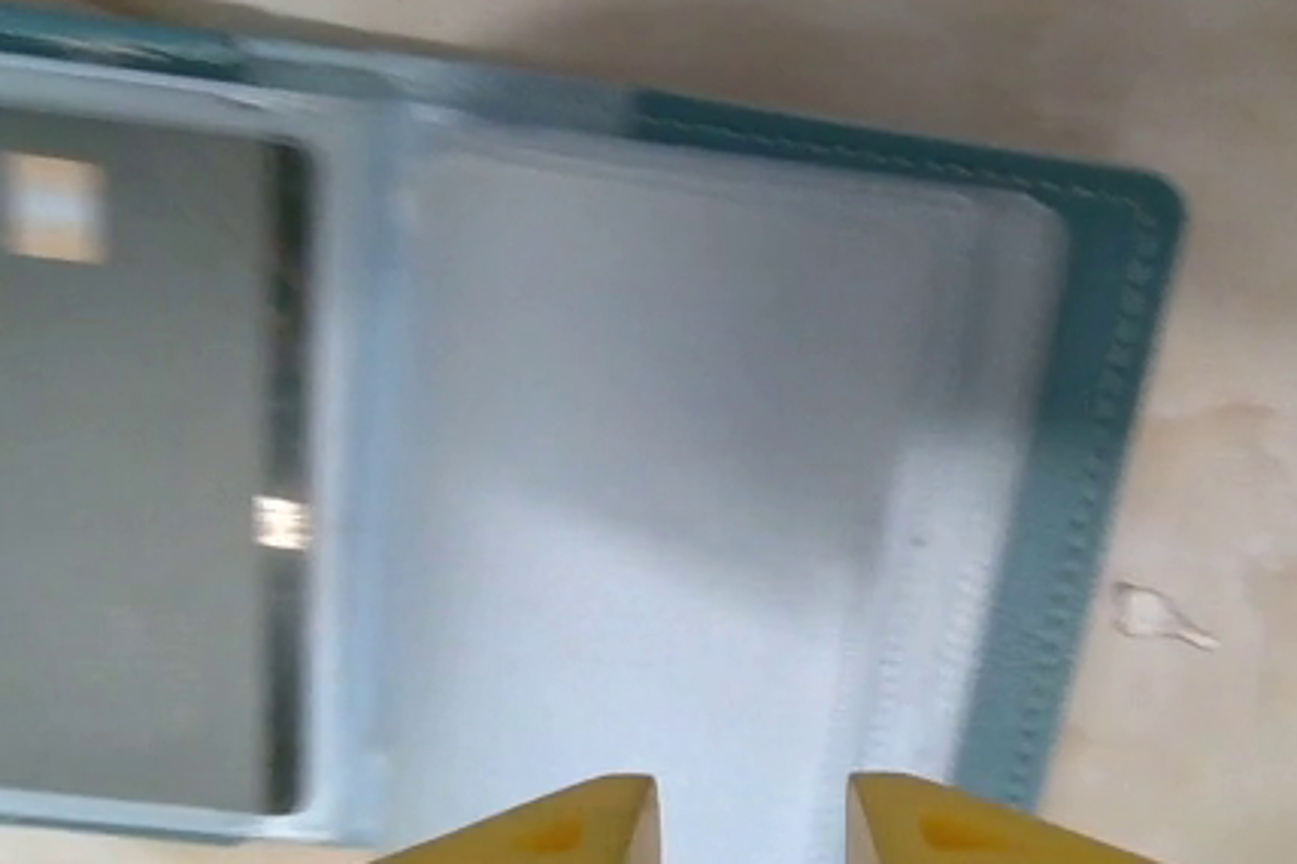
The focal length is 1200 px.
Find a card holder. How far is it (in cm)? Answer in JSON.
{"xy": [313, 444], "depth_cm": 13.2}
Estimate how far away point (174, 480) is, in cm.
13.3
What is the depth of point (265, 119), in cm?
12.2
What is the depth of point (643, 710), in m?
0.143
